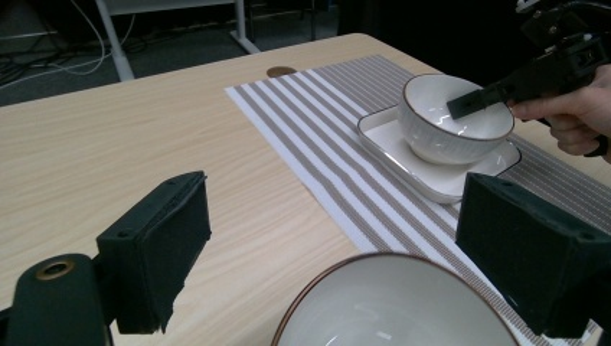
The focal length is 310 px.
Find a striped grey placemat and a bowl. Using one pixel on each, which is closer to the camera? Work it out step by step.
Striped grey placemat: pixel (304, 107), depth ≈ 43.1 cm
Bowl: pixel (448, 140), depth ≈ 30.2 cm
Compare the depths: 30.2 < 43.1
Closer: bowl
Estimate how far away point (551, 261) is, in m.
0.063
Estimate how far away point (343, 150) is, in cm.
36.8
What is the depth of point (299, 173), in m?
0.335
